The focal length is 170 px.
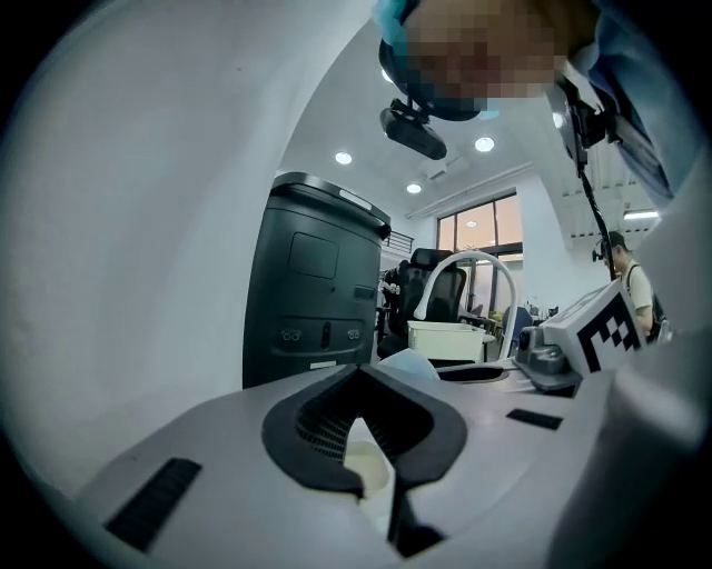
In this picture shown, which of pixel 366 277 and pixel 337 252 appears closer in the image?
pixel 337 252

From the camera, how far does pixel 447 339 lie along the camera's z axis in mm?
664

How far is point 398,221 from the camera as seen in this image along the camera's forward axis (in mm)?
6550

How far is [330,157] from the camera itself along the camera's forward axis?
180.60 inches

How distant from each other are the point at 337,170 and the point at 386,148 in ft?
6.21

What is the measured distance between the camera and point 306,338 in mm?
484

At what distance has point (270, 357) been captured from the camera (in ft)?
1.39

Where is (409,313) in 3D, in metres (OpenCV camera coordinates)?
(0.382, 0.212, 1.152)

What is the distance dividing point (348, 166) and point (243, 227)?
20.120ft

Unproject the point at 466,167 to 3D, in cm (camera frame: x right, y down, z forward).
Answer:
(331.3, -352.9, 388.7)

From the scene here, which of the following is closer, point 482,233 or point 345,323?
point 345,323

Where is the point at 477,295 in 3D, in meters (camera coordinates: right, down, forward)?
(3.675, 0.327, 4.423)

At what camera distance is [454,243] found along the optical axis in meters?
5.42

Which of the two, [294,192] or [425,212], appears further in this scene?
[425,212]

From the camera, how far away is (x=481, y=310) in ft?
8.66

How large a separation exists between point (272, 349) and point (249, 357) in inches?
2.61

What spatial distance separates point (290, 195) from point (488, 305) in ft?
17.86

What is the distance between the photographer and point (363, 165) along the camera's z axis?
480.1cm

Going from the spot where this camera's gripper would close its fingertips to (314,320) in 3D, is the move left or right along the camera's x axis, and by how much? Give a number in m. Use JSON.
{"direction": "left", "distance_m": 0.137}

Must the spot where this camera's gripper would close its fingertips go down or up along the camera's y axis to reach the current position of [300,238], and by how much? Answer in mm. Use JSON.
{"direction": "up", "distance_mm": 190}

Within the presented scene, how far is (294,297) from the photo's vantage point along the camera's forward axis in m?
0.47

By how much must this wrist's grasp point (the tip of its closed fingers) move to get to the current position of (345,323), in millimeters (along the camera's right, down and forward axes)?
(-46, 85, 463)

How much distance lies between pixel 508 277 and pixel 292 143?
243.75 inches

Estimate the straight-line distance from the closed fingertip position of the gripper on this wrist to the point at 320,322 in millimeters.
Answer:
427

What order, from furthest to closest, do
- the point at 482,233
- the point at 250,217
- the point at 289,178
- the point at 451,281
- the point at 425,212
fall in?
1. the point at 425,212
2. the point at 482,233
3. the point at 451,281
4. the point at 289,178
5. the point at 250,217

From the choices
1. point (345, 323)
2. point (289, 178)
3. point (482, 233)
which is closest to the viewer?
point (289, 178)

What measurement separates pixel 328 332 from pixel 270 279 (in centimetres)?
24.6
